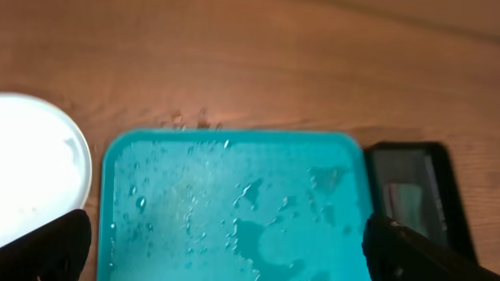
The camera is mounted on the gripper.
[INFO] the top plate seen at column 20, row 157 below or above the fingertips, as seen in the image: above
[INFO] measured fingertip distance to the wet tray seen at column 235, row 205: 31.7 cm
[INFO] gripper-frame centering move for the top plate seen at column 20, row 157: left 24.0 cm, then down 10.4 cm
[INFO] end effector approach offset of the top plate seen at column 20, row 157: 20.2 cm
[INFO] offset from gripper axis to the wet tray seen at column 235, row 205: right 1.0 cm, then down 20.7 cm
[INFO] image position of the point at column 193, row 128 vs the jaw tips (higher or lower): higher
